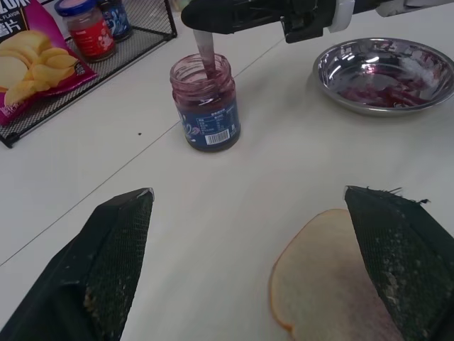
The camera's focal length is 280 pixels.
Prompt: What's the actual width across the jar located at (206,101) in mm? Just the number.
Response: 53

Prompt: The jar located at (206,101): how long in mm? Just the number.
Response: 90

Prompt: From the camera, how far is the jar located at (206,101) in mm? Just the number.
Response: 238

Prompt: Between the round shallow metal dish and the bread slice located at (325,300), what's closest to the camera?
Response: bread slice

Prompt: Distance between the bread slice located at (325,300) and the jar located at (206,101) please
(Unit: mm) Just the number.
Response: 174

